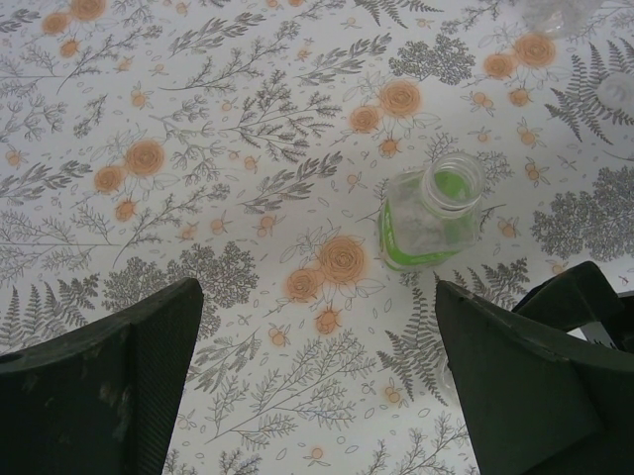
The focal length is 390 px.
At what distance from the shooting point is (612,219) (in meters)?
0.348

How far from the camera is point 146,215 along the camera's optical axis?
14.67 inches

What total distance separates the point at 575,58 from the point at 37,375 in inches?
19.25

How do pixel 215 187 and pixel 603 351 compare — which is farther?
pixel 215 187

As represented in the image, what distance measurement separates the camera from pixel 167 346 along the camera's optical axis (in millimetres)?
117

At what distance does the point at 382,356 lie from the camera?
33.3 cm

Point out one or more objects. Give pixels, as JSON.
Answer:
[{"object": "green-tinted clear plastic bottle", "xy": [431, 223]}]

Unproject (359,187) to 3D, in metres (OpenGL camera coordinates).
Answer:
(0.043, 0.048, -0.367)

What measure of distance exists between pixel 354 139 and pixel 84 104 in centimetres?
28.4

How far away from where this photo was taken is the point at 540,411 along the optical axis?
8.0 centimetres

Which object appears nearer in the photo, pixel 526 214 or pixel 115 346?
pixel 115 346

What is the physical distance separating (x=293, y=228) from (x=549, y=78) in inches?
11.58

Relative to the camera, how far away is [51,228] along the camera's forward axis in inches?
14.76

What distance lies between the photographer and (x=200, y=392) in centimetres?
33.5

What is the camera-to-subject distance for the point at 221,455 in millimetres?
323

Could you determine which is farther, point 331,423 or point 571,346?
point 331,423

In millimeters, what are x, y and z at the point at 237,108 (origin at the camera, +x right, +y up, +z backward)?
(-77, 132, -392)

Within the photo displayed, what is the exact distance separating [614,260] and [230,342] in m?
0.348
